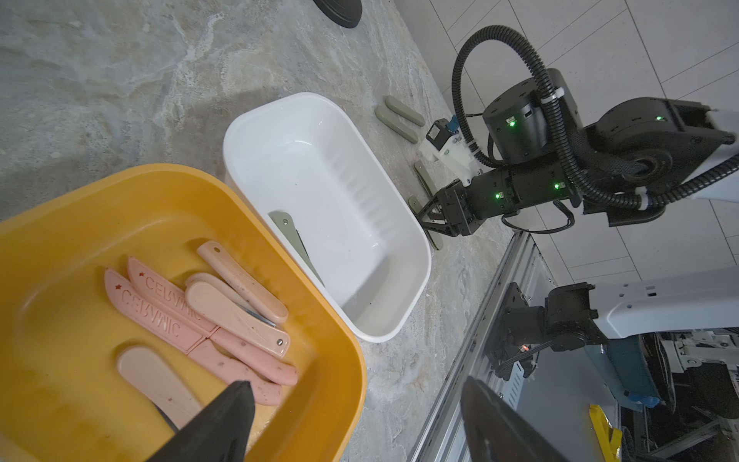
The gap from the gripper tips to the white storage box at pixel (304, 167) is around 26.9 centimeters.
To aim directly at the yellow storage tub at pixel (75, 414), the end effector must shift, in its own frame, down.
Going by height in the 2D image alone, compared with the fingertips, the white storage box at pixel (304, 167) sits higher.
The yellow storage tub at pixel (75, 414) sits 20.1 centimeters from the gripper's fingertips.
